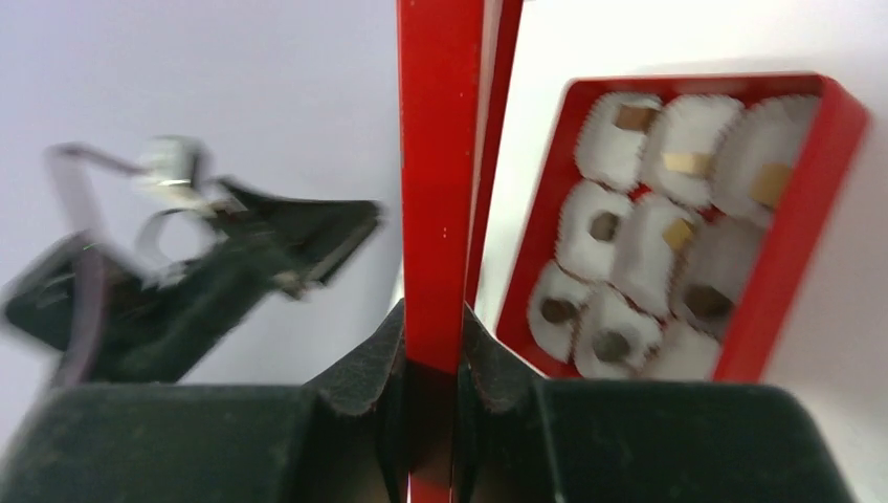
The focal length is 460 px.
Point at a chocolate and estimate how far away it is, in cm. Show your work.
Location: (559, 311)
Endpoints: (540, 310), (577, 313)
Size in the image = √((577 − 540)² + (313 − 310)²) = 37 px
Actual size ≈ 3.7 cm
Depth = focal length × actual size / size in the image = 460 × 3.7 / 37 = 46.0 cm
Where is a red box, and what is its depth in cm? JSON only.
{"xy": [840, 119], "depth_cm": 24.8}
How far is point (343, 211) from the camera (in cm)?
35.9
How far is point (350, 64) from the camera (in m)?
0.657
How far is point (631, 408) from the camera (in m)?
0.032
